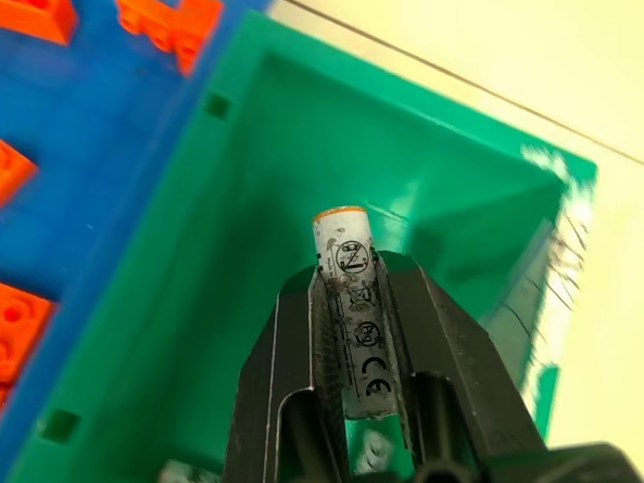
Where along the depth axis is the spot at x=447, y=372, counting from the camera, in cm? Approx. 6.2 centimetres
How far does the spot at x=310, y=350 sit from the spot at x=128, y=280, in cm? Approx. 5.8 centimetres
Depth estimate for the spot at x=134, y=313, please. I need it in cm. Approx. 10.2 centimetres
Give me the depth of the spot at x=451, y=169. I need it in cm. Approx. 14.9 centimetres
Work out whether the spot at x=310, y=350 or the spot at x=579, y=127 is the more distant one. The spot at x=579, y=127
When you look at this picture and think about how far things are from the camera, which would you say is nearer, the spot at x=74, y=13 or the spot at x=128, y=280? The spot at x=128, y=280
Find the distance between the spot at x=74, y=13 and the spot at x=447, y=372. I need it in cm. Approx. 20.9 centimetres
